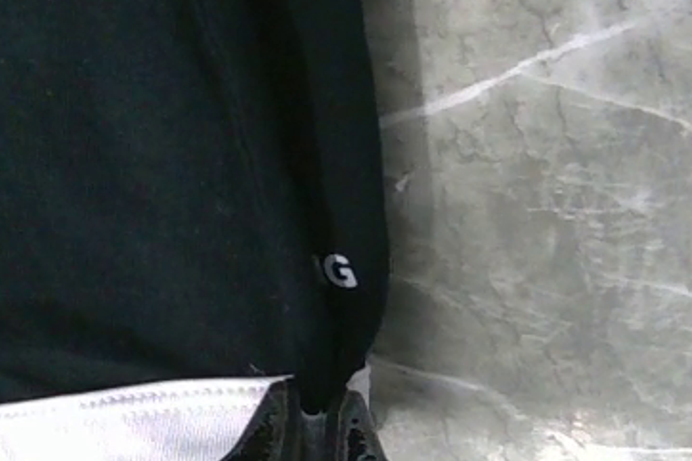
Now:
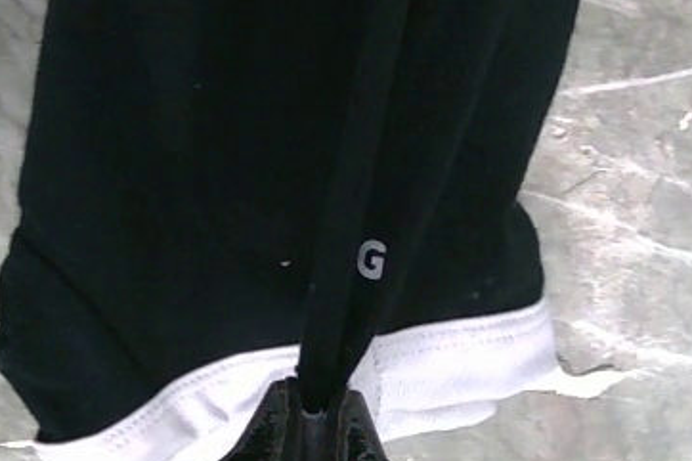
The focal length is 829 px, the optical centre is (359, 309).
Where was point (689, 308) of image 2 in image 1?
[472, 454]
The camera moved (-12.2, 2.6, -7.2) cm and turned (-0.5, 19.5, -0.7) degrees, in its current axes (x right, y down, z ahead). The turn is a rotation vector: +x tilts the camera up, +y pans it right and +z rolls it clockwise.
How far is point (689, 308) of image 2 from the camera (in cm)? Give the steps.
Match in image 1: (472, 454)
Lens distortion: small
Without the rotation = (472, 454) rotated by (0.5, -19.5, 0.7) degrees = (185, 448)
Disparity in x = 185 − 689 = -504 px
Pixels from centre = 185 − 359 = -174 px
Depth = (focal length × move right − pixels from centre × move ahead) ÷ disparity = (829 × (-12.2) − (-174) × (-7.2)) ÷ (-504) = (-10113.8 − 1252.8) ÷ (-504) = -11366.6 ÷ (-504) = 22.6 cm
